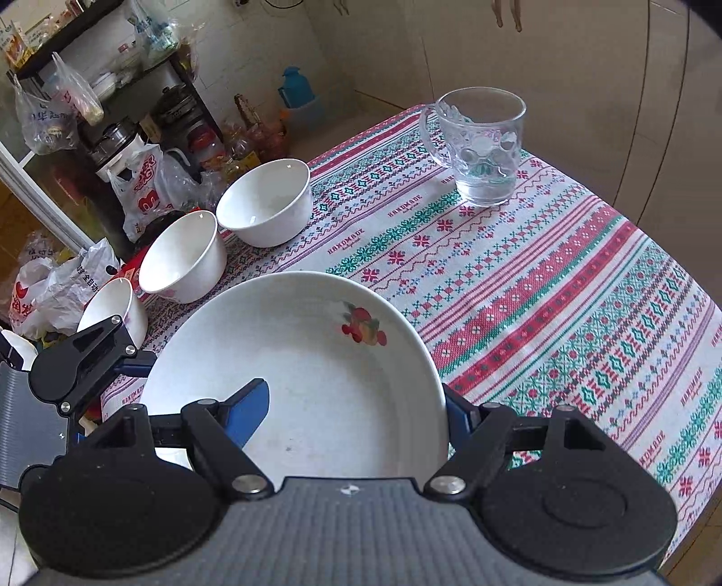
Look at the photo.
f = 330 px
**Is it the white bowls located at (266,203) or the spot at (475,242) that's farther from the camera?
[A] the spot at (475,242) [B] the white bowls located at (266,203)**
B

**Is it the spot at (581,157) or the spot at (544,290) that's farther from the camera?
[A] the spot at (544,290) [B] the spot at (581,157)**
B

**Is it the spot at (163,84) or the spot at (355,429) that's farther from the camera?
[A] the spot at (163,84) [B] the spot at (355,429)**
A

